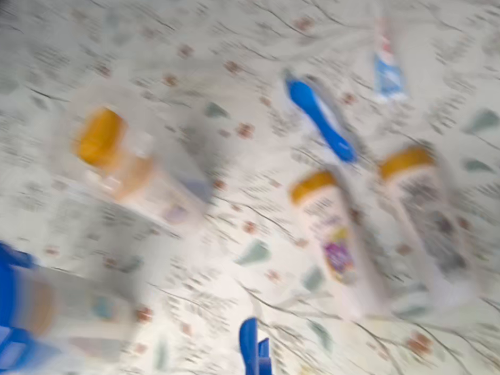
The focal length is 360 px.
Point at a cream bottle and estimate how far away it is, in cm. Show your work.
Position in the image: (316, 195)
Opposite edges: (308, 176), (368, 315)
Apparent span = sqrt((368 - 308)^2 + (315 - 176)^2) = 151 px
Actual span ≈ 12.1 cm
Depth = focal length * actual span / apparent span = 360 * 12.1 / 151 = 28.8 cm
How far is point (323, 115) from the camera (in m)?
0.338
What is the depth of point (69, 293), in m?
0.275
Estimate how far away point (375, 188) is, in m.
0.325
